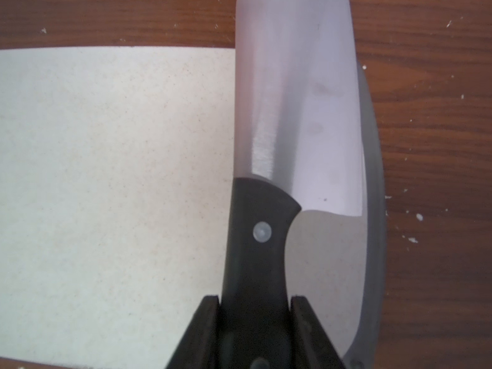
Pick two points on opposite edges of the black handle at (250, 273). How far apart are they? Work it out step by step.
Actual span ≈ 2.3 cm
Edge pixels: (224, 272), (284, 276)
Span in pixels = √((284 - 224)² + (276 - 272)²) = 60 px
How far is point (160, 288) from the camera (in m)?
0.143
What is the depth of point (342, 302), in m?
0.134
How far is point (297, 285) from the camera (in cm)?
13.8
